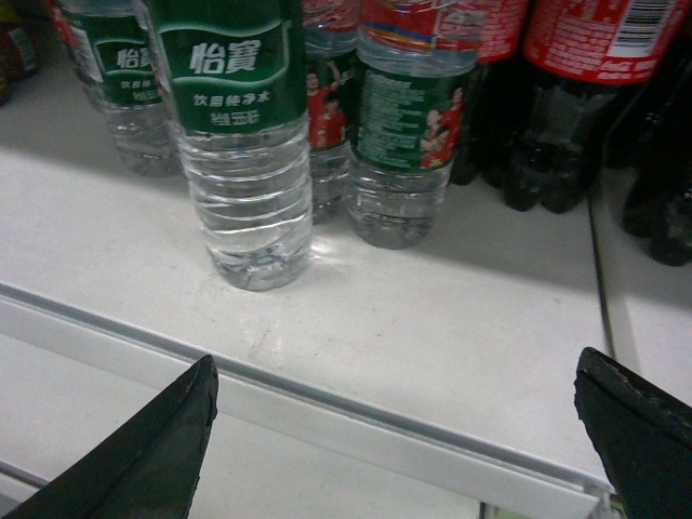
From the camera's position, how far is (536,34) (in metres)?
0.250

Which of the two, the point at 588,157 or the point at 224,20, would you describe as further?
the point at 588,157

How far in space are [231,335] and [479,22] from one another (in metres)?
0.201

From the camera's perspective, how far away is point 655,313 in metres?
0.250

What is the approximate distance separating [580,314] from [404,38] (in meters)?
0.185

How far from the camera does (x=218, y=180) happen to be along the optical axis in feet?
0.648

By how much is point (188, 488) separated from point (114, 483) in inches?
1.00

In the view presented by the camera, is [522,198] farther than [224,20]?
Yes

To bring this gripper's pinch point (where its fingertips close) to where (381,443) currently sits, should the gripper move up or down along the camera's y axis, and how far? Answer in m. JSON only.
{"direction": "down", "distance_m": 0.064}

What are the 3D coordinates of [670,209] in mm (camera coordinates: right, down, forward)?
(195, -37, 265)

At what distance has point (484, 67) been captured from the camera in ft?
0.857

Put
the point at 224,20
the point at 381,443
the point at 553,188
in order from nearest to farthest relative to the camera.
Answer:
1. the point at 224,20
2. the point at 381,443
3. the point at 553,188

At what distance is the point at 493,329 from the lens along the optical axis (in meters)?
0.248

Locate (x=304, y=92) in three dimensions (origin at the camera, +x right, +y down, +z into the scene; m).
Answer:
(-0.022, -0.078, 0.191)

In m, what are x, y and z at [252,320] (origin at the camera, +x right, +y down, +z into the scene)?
(-0.057, 0.029, 0.243)

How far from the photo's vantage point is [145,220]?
11.79 inches

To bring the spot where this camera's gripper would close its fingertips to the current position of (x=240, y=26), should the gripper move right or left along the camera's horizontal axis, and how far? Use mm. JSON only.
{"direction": "left", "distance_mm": 50}

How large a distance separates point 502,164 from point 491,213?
0.036 m

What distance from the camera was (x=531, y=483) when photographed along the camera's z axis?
0.201 meters

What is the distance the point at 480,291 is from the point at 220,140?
0.174 meters

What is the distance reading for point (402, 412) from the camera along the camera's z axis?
21.1cm

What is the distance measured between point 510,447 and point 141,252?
24.2 centimetres

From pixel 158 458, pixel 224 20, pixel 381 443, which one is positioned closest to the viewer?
pixel 158 458

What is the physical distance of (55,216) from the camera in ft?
0.979

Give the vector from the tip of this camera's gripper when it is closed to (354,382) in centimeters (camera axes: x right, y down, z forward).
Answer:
(-0.9, 3.5, 11.9)

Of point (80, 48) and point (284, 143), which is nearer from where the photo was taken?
point (284, 143)

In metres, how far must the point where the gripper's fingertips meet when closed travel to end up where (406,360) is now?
0.133
